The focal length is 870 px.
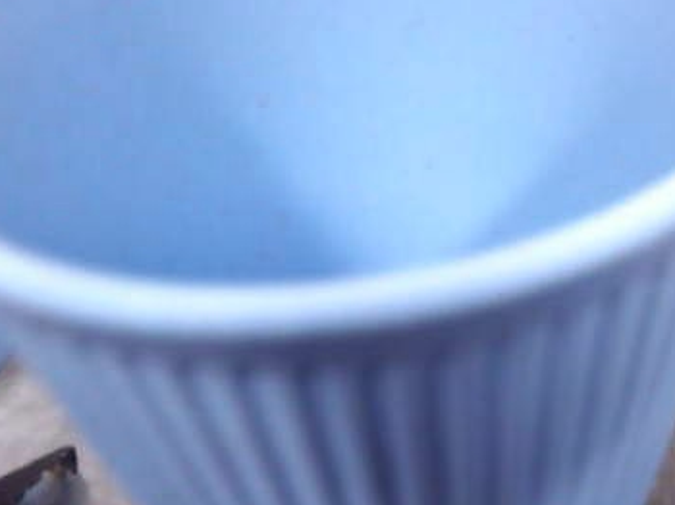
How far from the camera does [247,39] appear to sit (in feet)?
0.39

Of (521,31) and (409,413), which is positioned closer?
(409,413)

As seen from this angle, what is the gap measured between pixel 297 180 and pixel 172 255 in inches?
0.94

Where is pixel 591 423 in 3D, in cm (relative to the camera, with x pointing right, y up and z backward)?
(1.9, -1.3, -6.4)

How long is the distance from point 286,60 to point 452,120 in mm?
25

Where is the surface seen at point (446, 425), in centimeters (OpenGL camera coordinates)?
(0.7, -1.2, -5.8)

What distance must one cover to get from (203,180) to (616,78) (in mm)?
56

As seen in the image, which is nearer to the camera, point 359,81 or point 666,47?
point 666,47

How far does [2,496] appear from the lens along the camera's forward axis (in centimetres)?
11.0

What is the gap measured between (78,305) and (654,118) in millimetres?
69

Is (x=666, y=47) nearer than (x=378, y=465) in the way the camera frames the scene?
No

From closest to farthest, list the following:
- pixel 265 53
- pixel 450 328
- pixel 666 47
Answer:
pixel 450 328 → pixel 666 47 → pixel 265 53

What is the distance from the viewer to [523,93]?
11.7cm

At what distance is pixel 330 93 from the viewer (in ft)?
0.42

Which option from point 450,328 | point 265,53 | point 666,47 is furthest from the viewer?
point 265,53

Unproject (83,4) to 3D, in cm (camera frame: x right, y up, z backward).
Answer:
(-2.9, 2.8, -10.3)

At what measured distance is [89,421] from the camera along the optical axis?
7.0 centimetres

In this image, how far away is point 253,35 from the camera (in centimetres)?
11.9

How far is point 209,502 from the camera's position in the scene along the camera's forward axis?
0.231 feet

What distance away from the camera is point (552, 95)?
11.4cm

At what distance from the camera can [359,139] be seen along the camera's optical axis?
0.432 feet

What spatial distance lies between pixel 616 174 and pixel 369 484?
0.06 m

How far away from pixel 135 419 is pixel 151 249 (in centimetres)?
5.6
